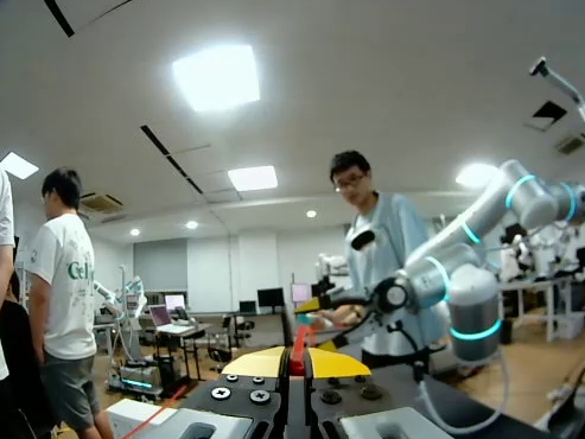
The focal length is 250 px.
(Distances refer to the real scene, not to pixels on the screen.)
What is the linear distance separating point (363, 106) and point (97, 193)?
3728 millimetres

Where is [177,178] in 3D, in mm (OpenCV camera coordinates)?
(-1532, -568, 3088)

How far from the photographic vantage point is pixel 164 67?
144.1 centimetres

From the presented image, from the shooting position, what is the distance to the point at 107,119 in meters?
1.73

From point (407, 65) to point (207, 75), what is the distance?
1555 mm

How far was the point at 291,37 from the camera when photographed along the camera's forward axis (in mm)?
1405

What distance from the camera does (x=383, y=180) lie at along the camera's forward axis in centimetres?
370.9

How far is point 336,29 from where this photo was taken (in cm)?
133.9

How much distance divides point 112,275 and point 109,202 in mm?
2077

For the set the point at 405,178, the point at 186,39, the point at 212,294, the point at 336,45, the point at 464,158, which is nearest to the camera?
the point at 186,39

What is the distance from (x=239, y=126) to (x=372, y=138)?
1.45 meters

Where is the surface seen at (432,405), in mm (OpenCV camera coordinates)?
(302, 394, 367)

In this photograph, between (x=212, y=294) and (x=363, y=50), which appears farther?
(x=212, y=294)

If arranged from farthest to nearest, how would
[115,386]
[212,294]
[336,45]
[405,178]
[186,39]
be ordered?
[212,294]
[405,178]
[115,386]
[336,45]
[186,39]

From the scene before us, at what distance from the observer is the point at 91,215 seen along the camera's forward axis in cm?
353.6

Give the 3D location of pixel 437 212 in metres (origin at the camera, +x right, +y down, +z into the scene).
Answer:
(3.048, -0.191, 4.698)

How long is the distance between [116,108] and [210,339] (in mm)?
3599

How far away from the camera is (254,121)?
2272mm

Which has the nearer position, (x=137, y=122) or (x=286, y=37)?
(x=286, y=37)

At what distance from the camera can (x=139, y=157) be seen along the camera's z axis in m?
2.43

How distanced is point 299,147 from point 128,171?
2145mm

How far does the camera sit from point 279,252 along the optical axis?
4735mm
